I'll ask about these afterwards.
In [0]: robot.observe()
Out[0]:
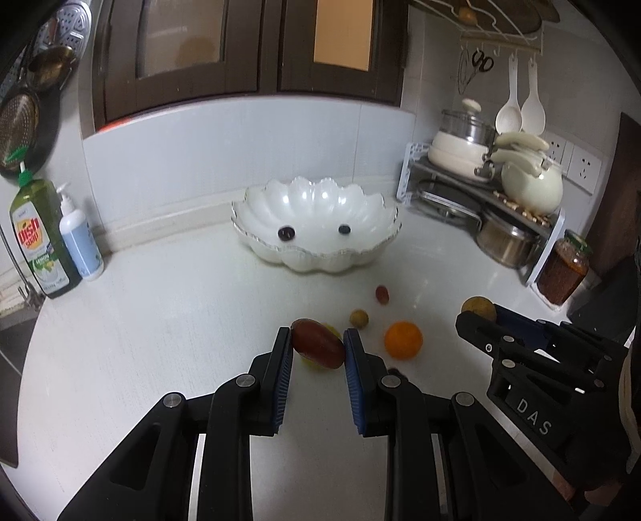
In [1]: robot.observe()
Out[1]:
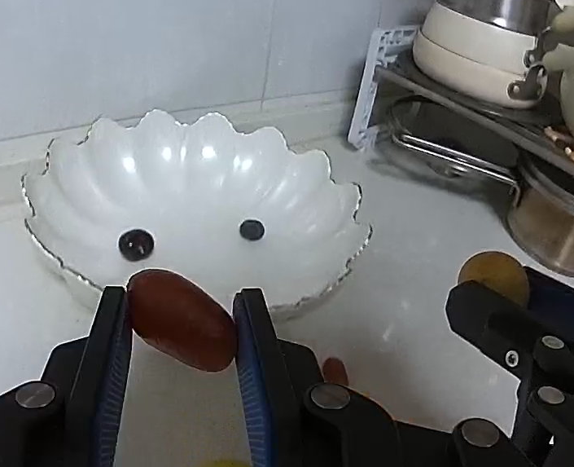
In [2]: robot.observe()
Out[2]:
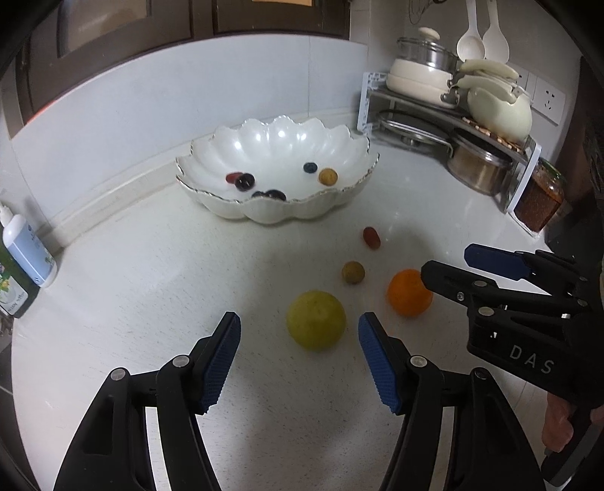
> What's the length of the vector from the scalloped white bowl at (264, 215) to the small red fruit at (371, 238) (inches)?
about 5 in
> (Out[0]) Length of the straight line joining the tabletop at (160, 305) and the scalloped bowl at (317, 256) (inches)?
about 9 in
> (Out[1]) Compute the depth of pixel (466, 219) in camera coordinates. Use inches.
about 23 in
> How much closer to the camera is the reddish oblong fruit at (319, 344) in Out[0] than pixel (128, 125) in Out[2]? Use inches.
6 in
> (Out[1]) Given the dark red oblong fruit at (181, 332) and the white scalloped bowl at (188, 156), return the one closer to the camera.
the dark red oblong fruit
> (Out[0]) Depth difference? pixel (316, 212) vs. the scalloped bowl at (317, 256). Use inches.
about 8 in
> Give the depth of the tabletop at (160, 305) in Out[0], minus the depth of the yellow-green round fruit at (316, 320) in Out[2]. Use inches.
5 in
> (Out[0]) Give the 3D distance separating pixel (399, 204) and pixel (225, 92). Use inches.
about 20 in
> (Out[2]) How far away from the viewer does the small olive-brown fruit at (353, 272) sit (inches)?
about 9 in
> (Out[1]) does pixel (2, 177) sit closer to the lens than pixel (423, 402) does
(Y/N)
N
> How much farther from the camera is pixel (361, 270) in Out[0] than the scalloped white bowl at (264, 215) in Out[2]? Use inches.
6 in
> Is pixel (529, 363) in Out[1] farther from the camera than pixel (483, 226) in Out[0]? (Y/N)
N
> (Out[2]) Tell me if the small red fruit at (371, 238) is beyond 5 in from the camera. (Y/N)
Y
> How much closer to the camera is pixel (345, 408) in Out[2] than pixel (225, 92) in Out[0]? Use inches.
9 in
